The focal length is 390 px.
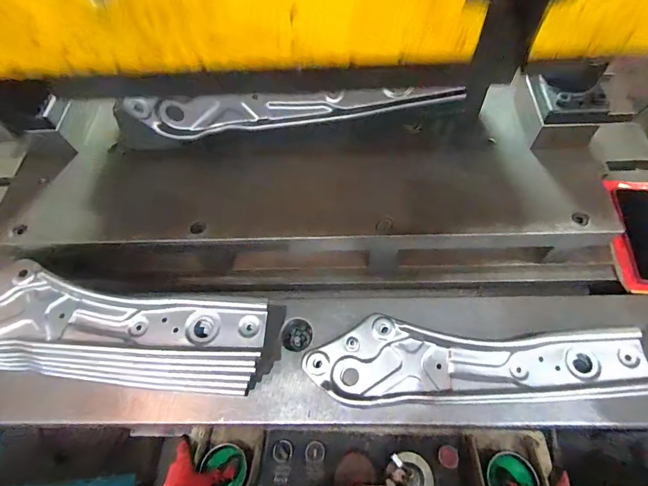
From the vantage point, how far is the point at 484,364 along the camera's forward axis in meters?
0.515

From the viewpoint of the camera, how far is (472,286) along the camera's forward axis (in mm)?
611

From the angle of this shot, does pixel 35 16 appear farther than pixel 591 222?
No

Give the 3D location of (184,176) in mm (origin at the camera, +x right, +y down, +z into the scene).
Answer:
(-193, -94, 541)

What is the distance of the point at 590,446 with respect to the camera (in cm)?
130.9

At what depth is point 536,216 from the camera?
48.1cm

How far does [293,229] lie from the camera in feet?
1.759

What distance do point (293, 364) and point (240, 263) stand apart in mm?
167

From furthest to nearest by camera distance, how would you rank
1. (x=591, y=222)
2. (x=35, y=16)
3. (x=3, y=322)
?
(x=3, y=322)
(x=591, y=222)
(x=35, y=16)

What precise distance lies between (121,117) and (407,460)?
0.667 metres

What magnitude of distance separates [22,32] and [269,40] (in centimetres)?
9.3

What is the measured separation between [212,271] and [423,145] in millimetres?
362

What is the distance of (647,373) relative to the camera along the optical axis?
49.0cm

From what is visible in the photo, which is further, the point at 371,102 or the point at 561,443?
the point at 561,443

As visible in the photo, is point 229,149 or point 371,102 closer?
point 371,102

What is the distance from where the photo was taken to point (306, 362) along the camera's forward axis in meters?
0.535

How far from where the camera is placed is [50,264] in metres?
0.581

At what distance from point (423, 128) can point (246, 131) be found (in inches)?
9.44

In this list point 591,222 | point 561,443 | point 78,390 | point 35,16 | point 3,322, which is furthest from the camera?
point 561,443

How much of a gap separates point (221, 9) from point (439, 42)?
0.273 feet

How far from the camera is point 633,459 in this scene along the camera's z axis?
1.232 metres

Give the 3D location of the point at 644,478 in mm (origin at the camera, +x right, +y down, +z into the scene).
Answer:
(961, 699, 1178)

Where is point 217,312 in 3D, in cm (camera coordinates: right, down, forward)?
(-13.8, 8.8, 52.1)
